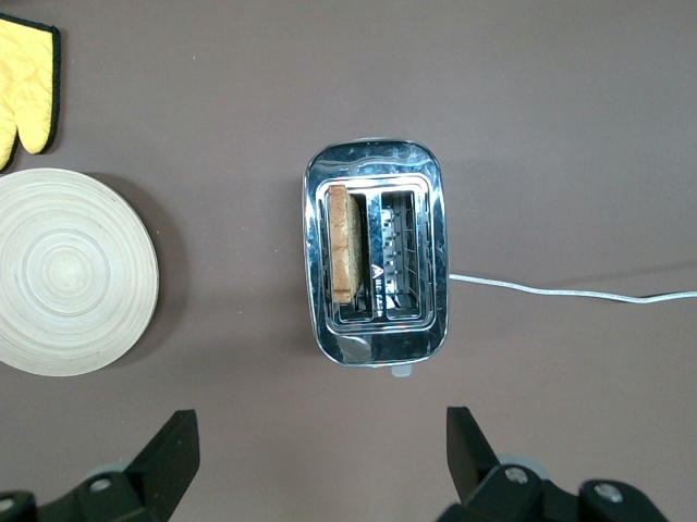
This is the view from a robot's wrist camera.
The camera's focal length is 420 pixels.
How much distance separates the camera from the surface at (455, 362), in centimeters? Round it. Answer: 65
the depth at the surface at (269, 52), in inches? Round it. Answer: 24
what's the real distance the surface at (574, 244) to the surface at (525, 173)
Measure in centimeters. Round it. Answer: 13
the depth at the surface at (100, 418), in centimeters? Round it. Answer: 66
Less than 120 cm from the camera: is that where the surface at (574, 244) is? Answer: yep
